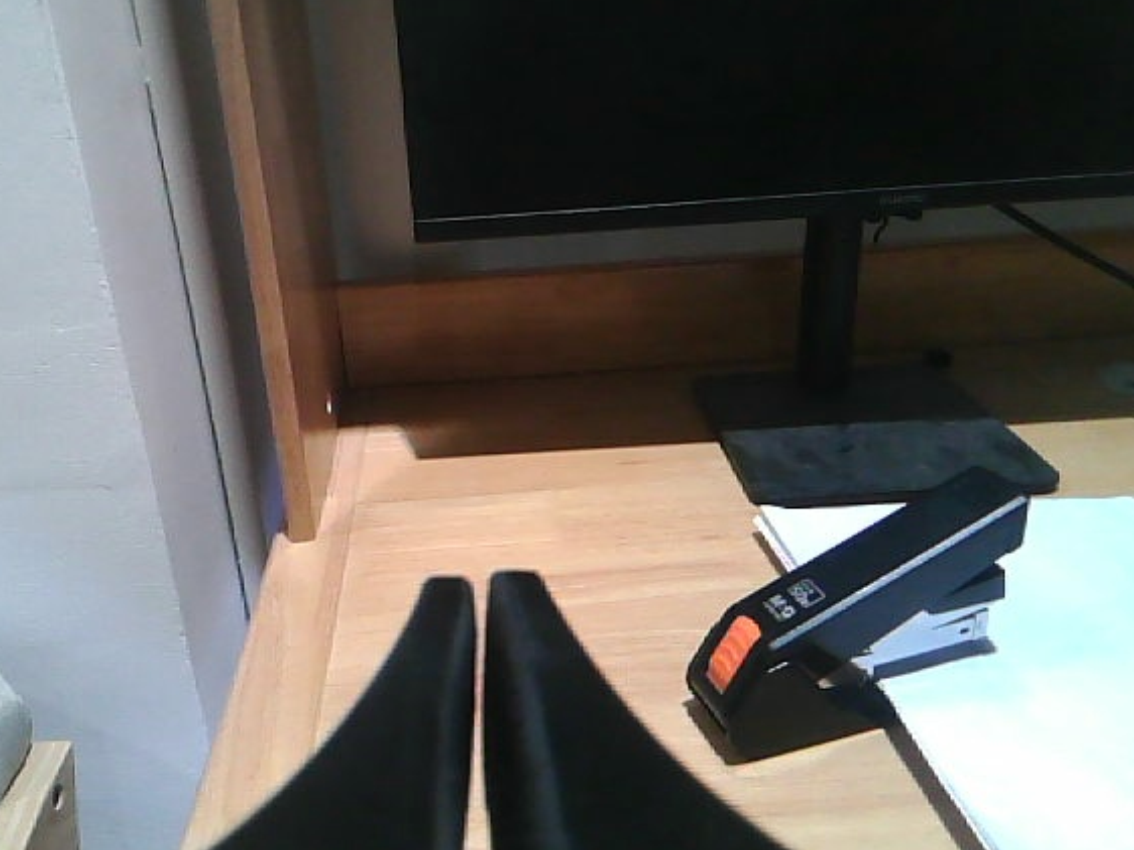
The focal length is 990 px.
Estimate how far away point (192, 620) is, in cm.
60.1
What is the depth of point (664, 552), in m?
0.54
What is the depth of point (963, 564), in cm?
40.2
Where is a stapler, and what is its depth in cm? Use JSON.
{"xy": [787, 673], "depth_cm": 39.1}
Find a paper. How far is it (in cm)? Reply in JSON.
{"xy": [1030, 729], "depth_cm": 39.3}
